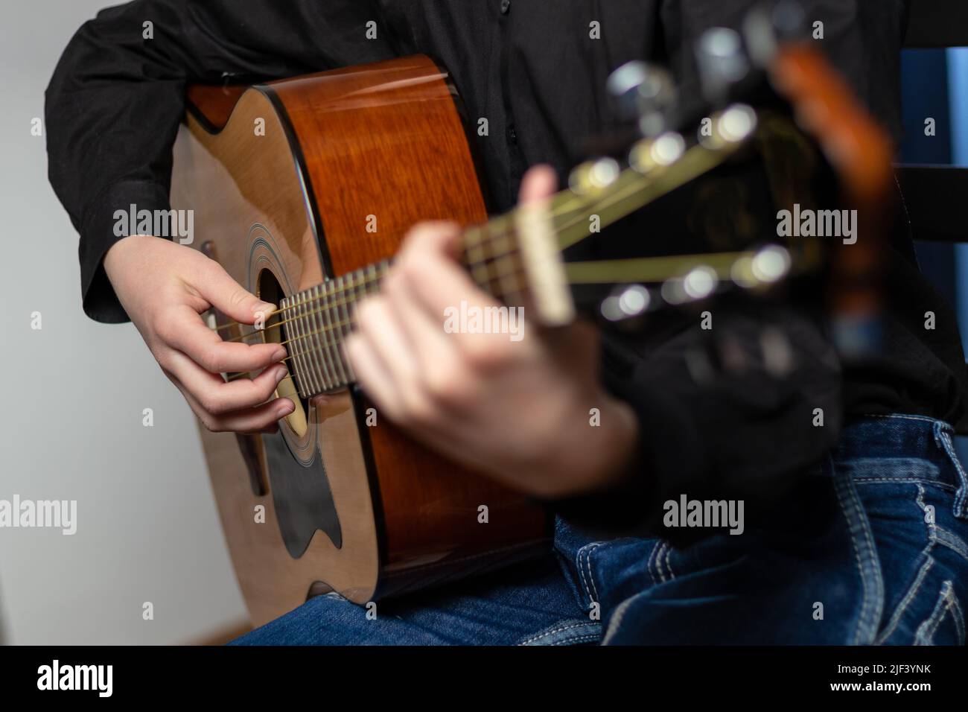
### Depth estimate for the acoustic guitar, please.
1021 millimeters.

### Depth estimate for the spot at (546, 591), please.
1118 millimeters.

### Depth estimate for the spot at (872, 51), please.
839 millimeters.

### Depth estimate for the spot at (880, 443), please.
986 millimeters.

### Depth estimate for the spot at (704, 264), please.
713 millimeters.

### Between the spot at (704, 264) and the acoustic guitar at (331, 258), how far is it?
399 millimeters.

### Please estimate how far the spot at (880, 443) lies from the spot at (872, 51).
317 millimeters.

